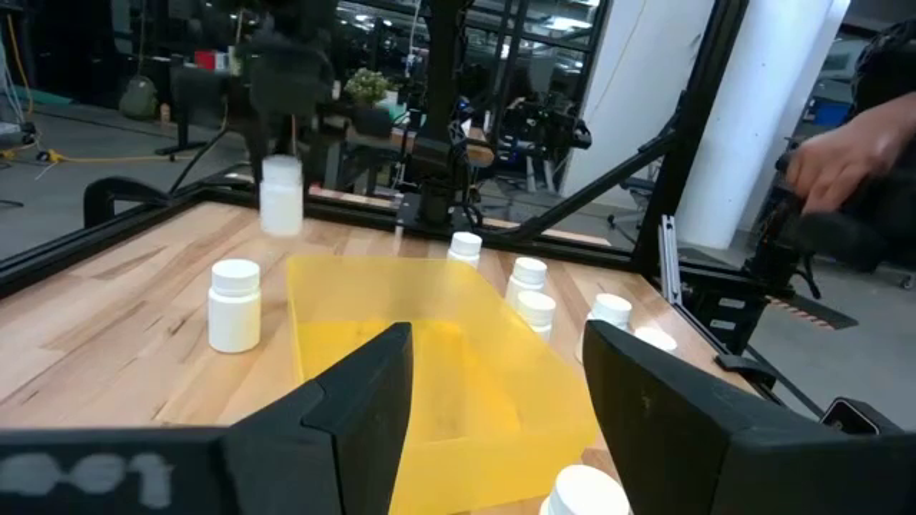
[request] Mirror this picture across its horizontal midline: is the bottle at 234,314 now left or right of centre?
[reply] left
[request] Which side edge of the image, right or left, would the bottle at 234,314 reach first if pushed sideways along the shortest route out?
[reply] left
